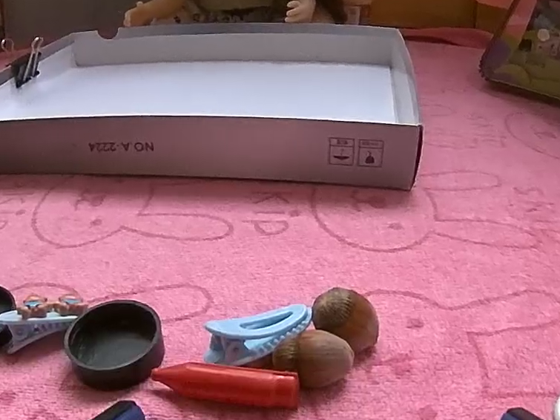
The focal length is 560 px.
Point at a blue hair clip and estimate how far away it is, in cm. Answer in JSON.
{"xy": [257, 334], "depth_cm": 17.4}
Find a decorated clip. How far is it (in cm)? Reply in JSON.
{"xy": [42, 315], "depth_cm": 17.5}
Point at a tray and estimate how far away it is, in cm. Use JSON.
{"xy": [176, 157], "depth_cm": 26.8}
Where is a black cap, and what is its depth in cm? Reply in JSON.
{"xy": [115, 343], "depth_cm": 17.7}
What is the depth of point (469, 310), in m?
0.203
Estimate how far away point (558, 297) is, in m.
0.210
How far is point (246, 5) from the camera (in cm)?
47.5
